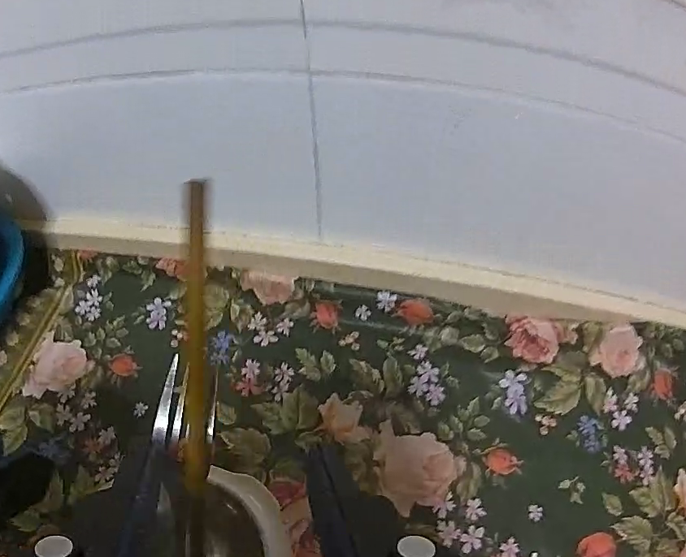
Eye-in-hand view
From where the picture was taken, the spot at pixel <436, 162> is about 0.29 metres away.
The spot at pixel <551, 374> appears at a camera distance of 0.32 metres.
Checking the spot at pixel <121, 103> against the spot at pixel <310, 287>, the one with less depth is the spot at pixel <121, 103>.
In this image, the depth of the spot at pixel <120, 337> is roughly 0.34 metres.
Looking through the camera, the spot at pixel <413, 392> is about 0.32 metres away.
